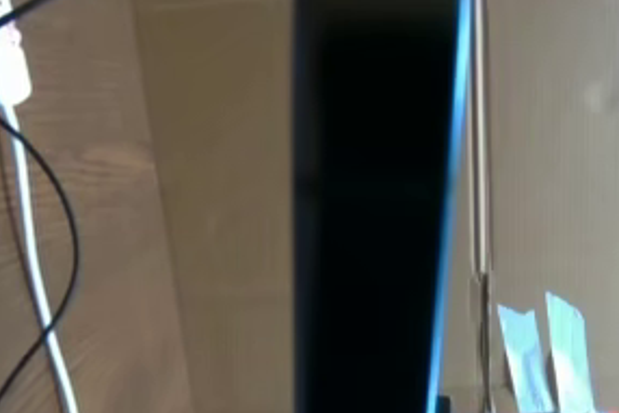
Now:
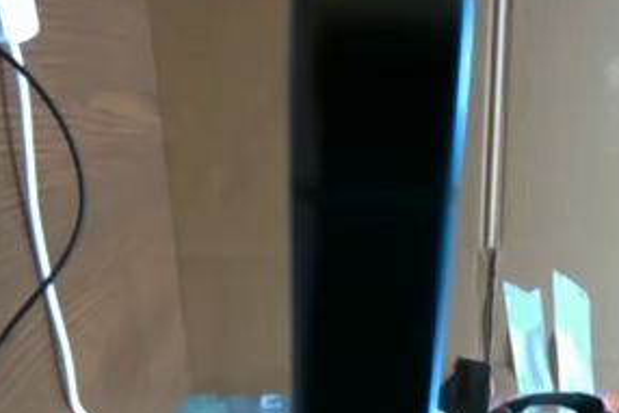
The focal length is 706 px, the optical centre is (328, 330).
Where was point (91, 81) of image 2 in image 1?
[85, 134]
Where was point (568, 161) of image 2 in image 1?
[552, 184]
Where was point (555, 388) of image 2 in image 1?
[552, 407]
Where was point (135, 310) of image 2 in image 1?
[136, 351]
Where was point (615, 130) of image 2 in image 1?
[597, 153]
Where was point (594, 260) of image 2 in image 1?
[584, 280]
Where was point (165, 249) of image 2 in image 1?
[164, 290]
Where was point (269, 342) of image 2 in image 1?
[270, 376]
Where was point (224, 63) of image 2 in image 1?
[213, 109]
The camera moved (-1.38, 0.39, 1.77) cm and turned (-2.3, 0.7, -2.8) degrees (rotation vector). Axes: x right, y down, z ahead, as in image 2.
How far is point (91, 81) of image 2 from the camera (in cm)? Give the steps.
Match in image 1: (85, 134)
Lens distortion: small
With the camera's turn undone = (85, 134) rotated by (2.3, -0.7, 2.8) degrees = (83, 90)
Disparity in y = 90 − 81 = 9 px, too small to triangulate
Depth by eye ≈ 69.4 cm
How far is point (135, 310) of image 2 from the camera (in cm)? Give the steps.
Match in image 1: (136, 351)
Lens distortion: small
With the camera's turn undone = (136, 351) rotated by (2.3, -0.7, 2.8) degrees = (127, 313)
Disparity in x = 127 − 135 = -8 px, too small to triangulate
Depth by eye ≈ 81.0 cm
